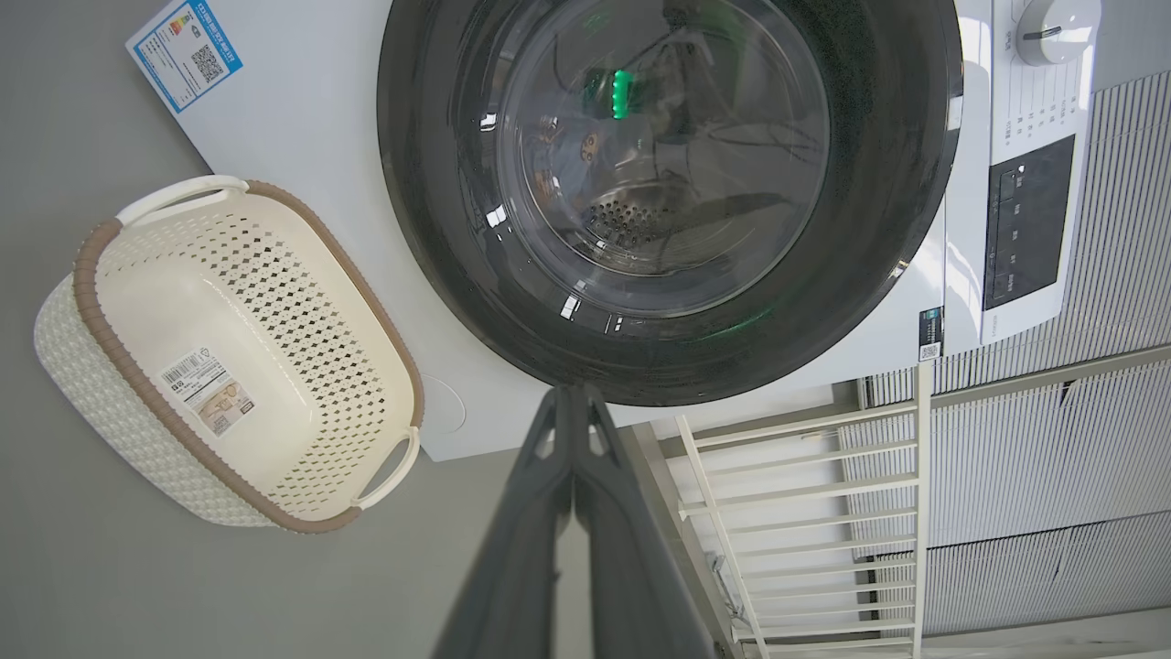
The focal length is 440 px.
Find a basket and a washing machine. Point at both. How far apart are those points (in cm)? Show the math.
Basket: at (221, 351), depth ≈ 42.8 cm
Washing machine: at (672, 199), depth ≈ 42.9 cm
Difference in the image plane ≈ 46.7 cm
Depth difference = 42.9 − 42.8 = 0.1 cm
Straight-line distance = √(difference in the image plane² + depth difference²) = √(46.7² + 0.1²) = 46.7 cm
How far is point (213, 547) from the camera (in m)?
0.37
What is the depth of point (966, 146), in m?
0.33
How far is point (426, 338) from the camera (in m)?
0.52
